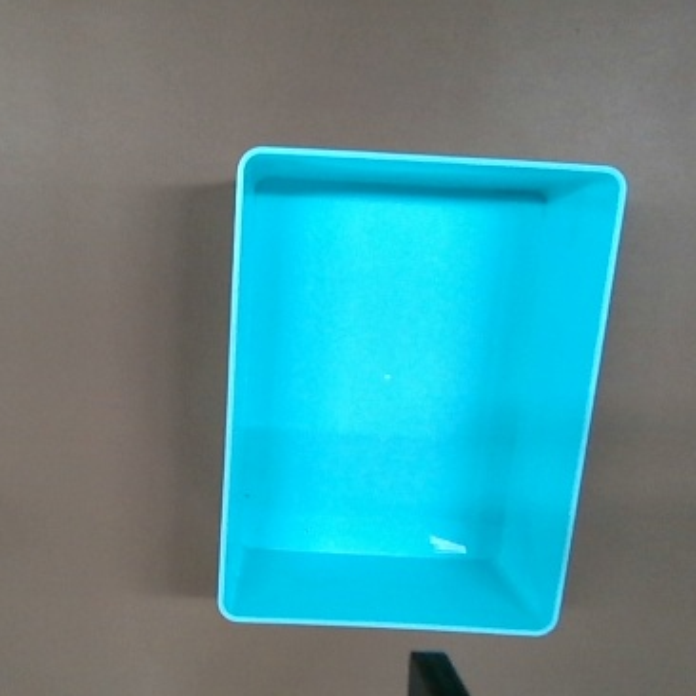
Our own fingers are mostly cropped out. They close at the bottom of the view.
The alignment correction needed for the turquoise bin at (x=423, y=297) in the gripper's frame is 15 cm to the right and 9 cm up.
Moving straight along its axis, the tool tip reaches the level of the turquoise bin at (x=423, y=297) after 41 cm.
